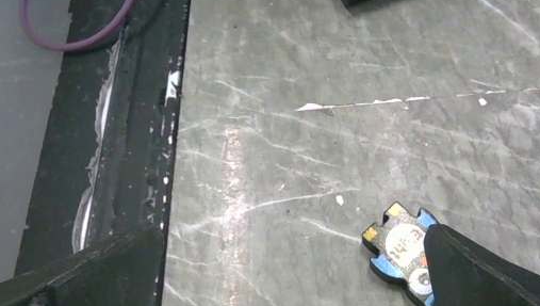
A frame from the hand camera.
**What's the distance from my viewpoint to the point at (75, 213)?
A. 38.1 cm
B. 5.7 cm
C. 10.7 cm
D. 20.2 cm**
A.

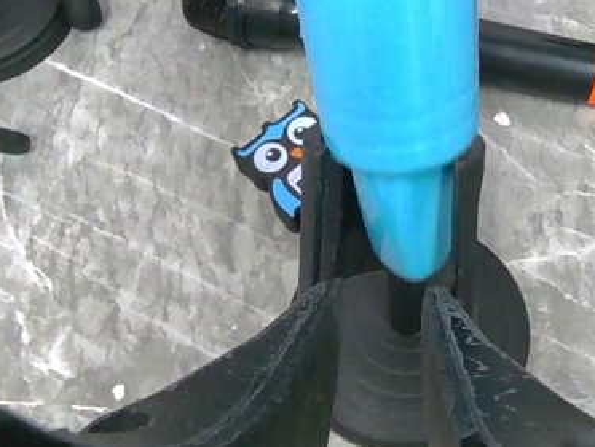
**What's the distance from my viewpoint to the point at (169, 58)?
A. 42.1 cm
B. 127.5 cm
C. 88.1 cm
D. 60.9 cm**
A.

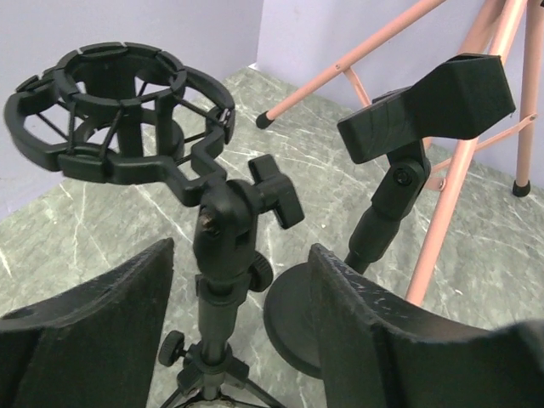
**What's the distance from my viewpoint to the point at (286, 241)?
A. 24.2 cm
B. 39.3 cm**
B.

